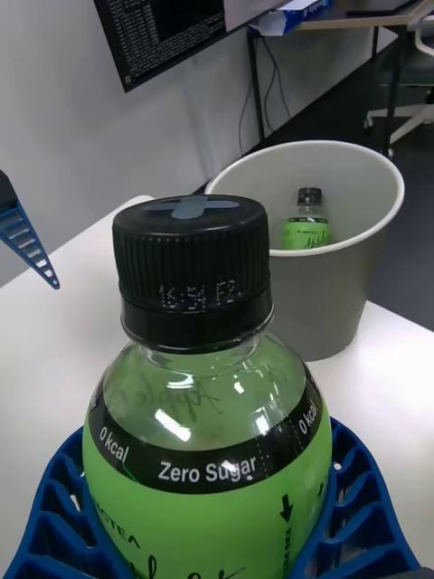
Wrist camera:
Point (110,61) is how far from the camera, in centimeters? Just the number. 150.8
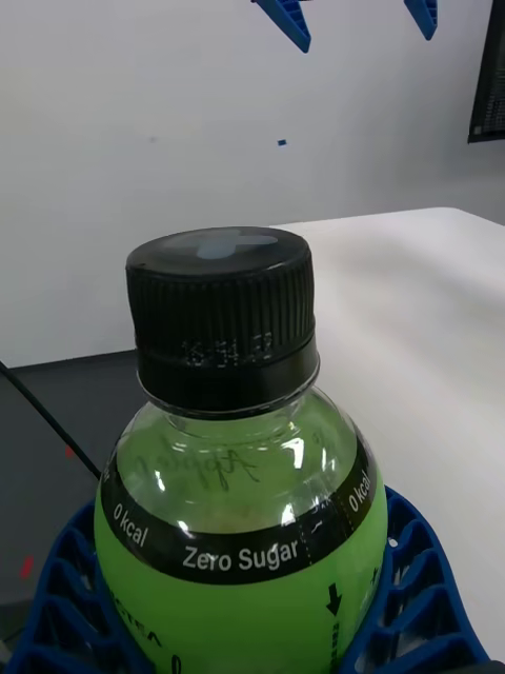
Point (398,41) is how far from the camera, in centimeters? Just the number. 148.9
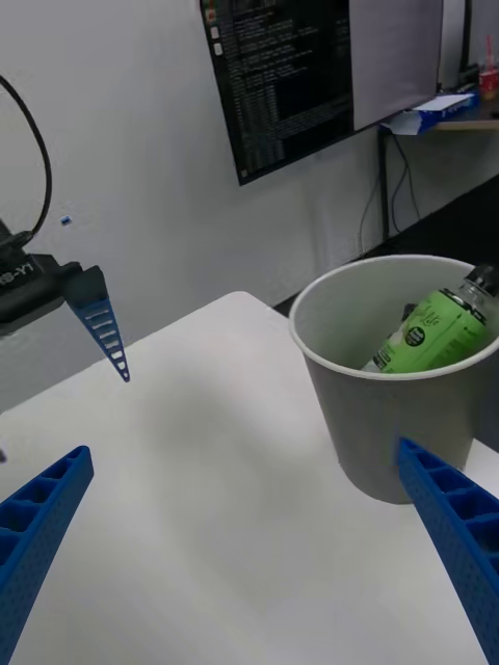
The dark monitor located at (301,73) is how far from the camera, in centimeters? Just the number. 138.6
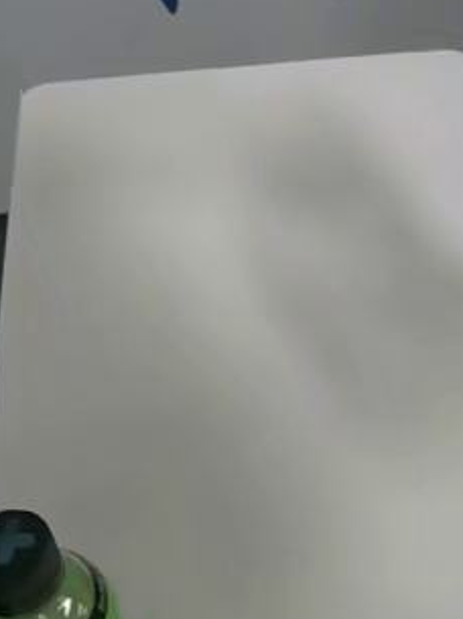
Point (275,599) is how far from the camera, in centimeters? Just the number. 47.3
